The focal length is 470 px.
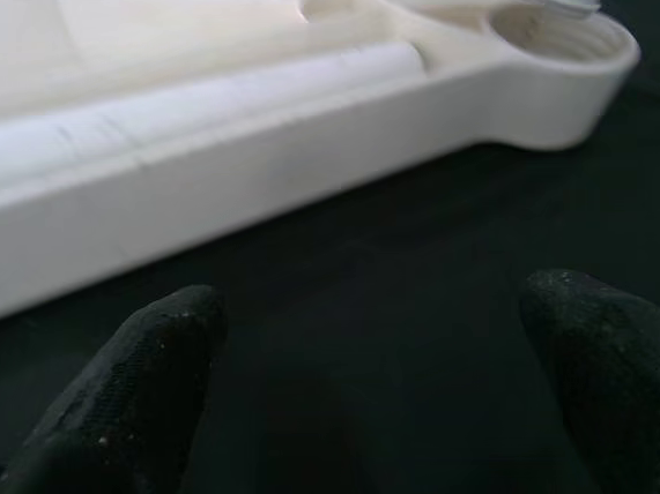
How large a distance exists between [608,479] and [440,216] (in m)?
0.11

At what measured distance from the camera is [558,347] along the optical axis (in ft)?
0.26

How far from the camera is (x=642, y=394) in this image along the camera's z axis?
0.06 meters

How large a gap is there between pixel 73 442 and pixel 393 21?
0.18 meters

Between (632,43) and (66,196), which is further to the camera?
(632,43)

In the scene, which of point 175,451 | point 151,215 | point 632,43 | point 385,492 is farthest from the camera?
point 632,43

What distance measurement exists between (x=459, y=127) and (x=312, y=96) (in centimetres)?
5.7

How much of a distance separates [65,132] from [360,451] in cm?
11.0

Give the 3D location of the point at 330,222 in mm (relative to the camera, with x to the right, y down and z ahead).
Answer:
(0, -9, 164)

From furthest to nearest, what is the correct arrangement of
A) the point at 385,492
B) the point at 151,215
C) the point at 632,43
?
the point at 632,43 → the point at 151,215 → the point at 385,492

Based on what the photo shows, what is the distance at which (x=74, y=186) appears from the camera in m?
0.11

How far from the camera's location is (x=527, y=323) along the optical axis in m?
0.10

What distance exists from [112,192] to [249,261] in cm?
4.6

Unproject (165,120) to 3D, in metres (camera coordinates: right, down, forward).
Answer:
(-0.046, -0.036, 0.134)

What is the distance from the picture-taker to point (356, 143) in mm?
150

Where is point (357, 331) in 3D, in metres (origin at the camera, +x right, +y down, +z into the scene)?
(0.008, 0.023, 0.130)

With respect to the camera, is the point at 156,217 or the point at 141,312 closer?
the point at 141,312

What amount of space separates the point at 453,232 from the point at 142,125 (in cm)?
10.4

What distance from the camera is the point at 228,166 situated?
5.13 inches

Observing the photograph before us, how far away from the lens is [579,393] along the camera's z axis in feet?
0.25

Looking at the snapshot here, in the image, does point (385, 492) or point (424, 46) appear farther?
point (424, 46)

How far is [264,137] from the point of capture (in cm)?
13.0

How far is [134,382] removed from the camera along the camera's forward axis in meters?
0.07
